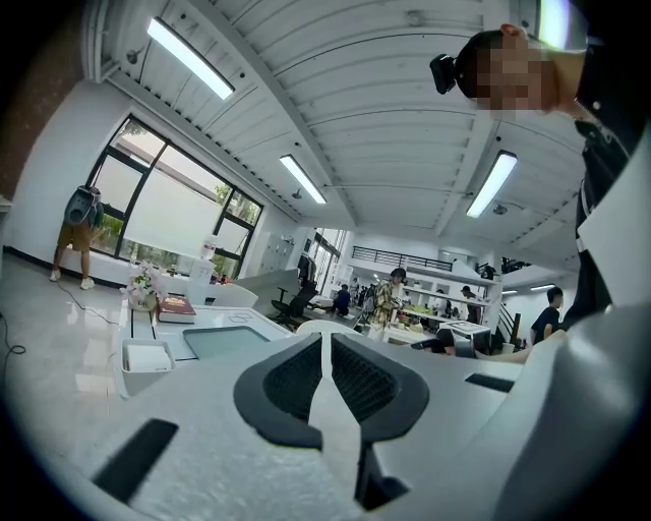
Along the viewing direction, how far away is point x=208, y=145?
6.6ft
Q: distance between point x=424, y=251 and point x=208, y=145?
22.5ft
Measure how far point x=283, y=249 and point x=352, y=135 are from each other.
9.8ft
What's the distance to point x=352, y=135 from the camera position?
5.3ft
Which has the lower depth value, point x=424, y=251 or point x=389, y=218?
point x=389, y=218
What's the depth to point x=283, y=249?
12.8ft
